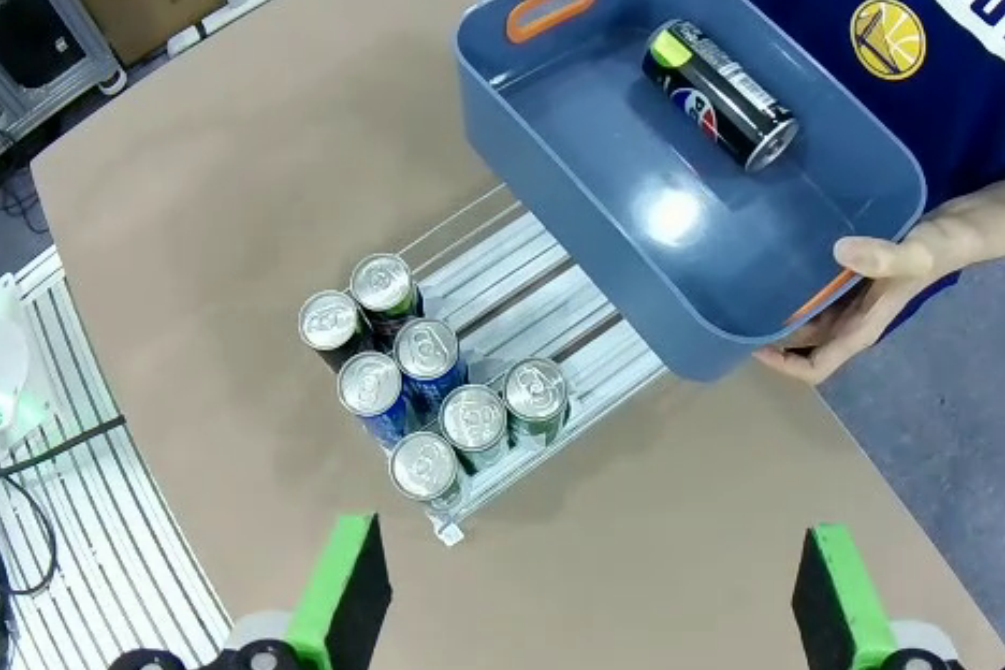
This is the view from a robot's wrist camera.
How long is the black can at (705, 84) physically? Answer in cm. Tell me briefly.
Maybe 12 cm.
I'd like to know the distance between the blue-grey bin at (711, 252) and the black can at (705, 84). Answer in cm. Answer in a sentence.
I get 12 cm.
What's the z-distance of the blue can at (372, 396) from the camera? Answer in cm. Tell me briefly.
58 cm or so.
